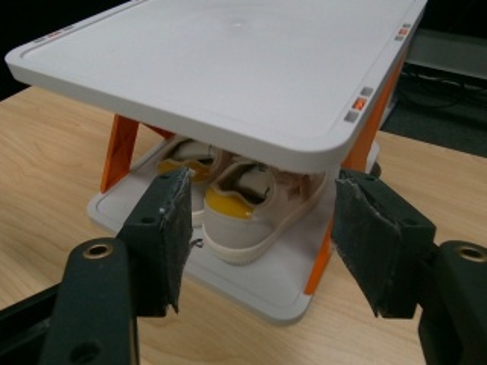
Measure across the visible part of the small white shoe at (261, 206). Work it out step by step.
Real span ≈ 7.3 cm
Endpoints: (227, 168), (283, 230)
Span in pixels = √((283 - 227)² + (230 - 168)²) = 84 px
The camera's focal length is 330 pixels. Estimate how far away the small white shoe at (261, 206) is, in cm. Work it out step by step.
Depth = focal length × real span / span in pixels = 330 × 7.3 / 84 = 28.7 cm
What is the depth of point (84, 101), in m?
0.199
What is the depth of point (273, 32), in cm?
24.6
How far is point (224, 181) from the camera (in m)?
0.280
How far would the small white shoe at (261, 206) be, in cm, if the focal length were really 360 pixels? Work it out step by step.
Depth = focal length × real span / span in pixels = 360 × 7.3 / 84 = 31.3 cm
